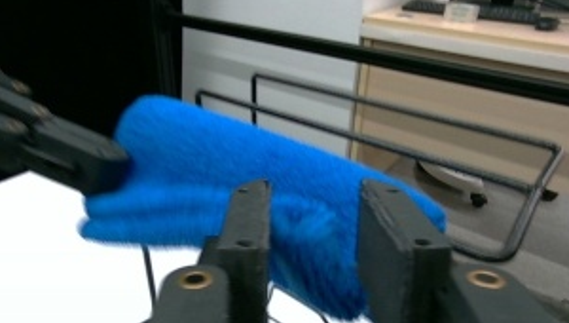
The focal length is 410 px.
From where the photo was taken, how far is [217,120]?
183 millimetres

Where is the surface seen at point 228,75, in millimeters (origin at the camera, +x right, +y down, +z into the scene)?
(-247, -378, 1839)

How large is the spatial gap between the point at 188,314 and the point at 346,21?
1.455 meters

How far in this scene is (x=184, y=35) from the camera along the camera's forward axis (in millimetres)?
1905

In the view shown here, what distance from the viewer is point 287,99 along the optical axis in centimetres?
168.9

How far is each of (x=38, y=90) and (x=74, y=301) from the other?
1233 mm

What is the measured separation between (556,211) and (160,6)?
1774 millimetres

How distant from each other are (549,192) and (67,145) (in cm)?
201.4

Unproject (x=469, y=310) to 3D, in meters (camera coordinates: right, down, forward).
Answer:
(0.028, 0.022, 0.061)

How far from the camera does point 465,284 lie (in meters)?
0.066

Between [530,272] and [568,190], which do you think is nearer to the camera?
[568,190]

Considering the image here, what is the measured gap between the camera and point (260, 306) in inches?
2.84

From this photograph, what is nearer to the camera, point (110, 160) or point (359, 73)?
point (110, 160)

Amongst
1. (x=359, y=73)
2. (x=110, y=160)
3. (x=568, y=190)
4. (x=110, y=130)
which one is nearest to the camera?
(x=110, y=160)

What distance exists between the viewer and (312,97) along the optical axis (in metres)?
1.613

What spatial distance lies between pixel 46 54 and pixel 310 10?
91.7 centimetres

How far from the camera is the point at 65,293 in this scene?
44.5 centimetres

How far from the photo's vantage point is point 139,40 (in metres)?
1.666

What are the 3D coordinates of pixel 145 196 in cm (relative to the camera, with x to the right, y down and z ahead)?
(-6.2, 1.6, 18.2)

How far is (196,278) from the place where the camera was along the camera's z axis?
68 millimetres

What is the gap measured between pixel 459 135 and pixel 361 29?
0.477 m

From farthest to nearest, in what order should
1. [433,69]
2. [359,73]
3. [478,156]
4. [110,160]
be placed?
[359,73] → [478,156] → [433,69] → [110,160]

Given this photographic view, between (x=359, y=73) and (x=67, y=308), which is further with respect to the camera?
(x=359, y=73)
